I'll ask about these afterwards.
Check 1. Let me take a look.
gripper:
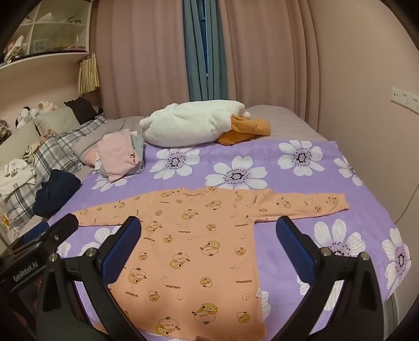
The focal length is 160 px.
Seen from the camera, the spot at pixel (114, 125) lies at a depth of 1.188 meters.
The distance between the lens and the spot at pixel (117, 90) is 1.339 meters.
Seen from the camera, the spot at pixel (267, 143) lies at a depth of 0.698 meters.
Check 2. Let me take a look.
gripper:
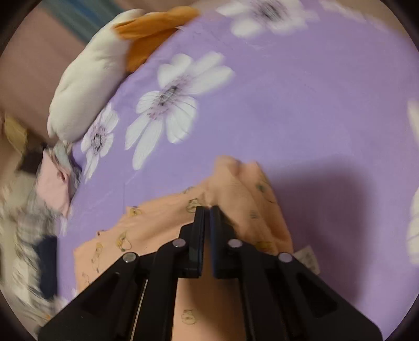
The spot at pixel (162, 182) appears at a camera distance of 0.171 meters.
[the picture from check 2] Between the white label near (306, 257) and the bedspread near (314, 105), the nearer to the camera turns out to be the white label.
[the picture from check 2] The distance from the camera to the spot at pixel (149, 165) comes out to 0.201 meters.
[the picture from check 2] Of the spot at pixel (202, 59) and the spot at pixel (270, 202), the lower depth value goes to the spot at pixel (270, 202).
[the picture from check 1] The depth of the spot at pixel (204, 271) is 0.306 meters.
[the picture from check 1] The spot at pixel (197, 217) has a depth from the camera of 0.456 meters.
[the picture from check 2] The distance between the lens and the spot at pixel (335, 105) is 0.097 meters.
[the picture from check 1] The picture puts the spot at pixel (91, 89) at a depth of 1.161 meters.
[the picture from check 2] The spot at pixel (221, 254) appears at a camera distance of 0.069 meters.
